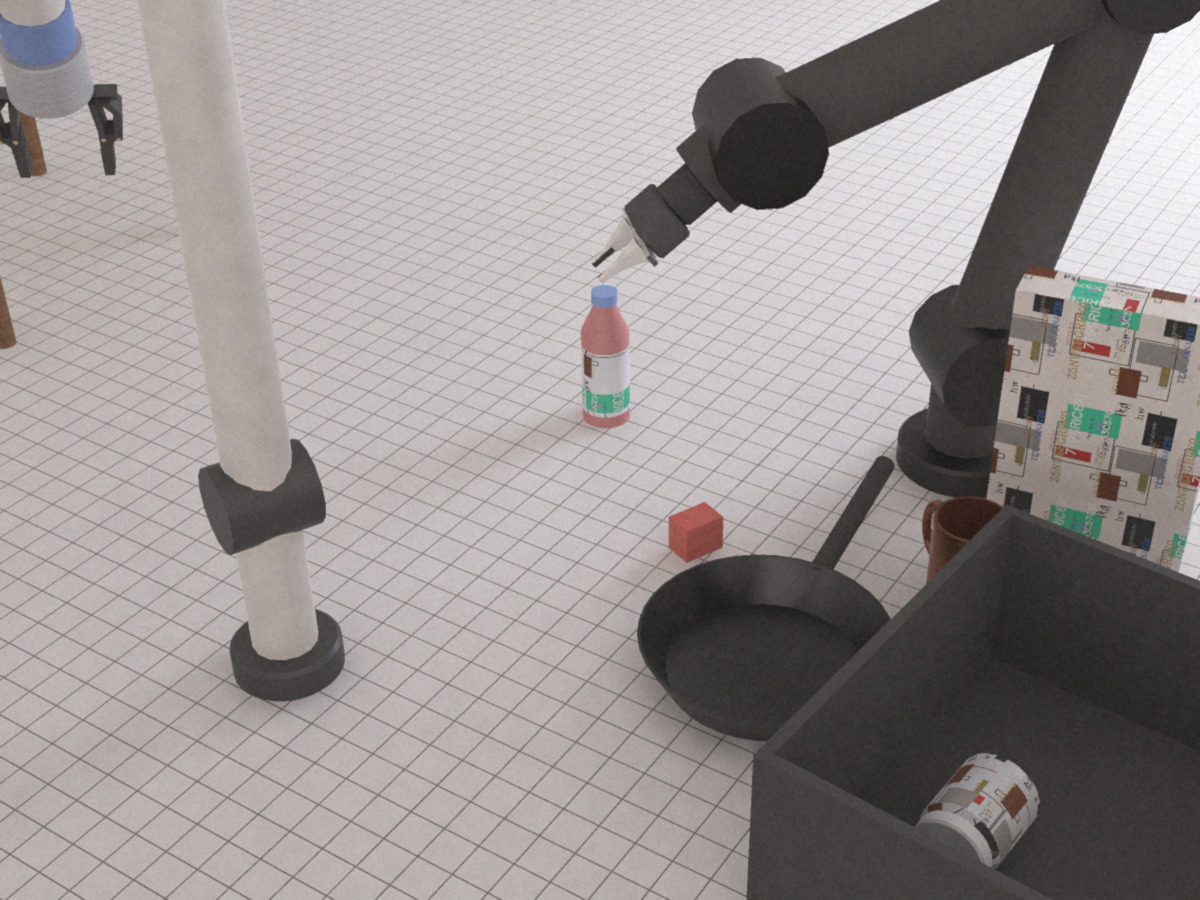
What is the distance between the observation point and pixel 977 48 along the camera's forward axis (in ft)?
4.954

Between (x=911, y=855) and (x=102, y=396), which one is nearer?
(x=911, y=855)

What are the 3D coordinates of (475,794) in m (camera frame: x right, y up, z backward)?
(-0.108, -0.299, -1.416)

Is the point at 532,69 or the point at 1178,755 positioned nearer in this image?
the point at 1178,755

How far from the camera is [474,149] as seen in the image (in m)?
2.563

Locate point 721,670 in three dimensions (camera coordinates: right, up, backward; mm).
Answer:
(114, -207, -1537)

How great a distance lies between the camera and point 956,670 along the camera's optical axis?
58.34 inches

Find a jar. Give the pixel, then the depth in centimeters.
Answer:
(983, 809), 129.4 centimeters

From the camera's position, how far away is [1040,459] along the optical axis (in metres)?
1.648

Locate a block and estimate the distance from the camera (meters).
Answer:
(695,532), 1.664 meters

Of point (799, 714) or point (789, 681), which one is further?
point (789, 681)

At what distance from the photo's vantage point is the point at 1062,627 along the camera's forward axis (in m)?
1.475

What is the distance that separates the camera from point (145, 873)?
1.349 meters

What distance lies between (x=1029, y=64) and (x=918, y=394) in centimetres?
112.5

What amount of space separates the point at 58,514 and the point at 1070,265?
1336 millimetres

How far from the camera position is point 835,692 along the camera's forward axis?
1268 millimetres

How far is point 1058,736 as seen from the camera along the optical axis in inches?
57.40

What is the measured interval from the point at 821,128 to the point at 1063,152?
24.9 centimetres

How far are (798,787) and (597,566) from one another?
52.2 cm
